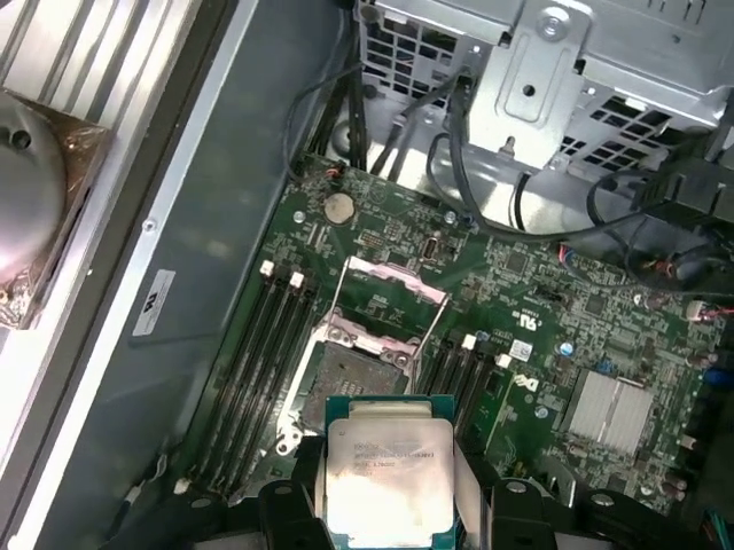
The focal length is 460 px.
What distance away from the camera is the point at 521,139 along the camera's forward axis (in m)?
0.22

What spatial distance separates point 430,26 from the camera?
9.22 inches

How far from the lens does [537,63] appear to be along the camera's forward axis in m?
0.23

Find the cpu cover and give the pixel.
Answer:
[420,289]

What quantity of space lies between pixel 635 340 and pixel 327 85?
0.27 m

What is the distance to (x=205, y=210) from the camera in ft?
0.69

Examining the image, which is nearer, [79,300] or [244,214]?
[79,300]

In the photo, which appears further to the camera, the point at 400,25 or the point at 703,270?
the point at 703,270

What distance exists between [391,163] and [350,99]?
53 mm

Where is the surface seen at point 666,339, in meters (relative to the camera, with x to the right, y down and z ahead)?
(0.199, 0.039, 0.296)

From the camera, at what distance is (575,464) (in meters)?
0.29

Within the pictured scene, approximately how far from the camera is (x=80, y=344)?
153 millimetres

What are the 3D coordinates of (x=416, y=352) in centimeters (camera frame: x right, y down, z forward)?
(3.4, 4.7, 29.5)

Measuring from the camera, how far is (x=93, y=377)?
0.15 metres

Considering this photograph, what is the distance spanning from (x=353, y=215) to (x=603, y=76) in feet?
0.53

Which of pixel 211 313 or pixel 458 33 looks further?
pixel 211 313

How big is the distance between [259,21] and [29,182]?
0.732 feet

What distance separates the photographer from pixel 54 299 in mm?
329
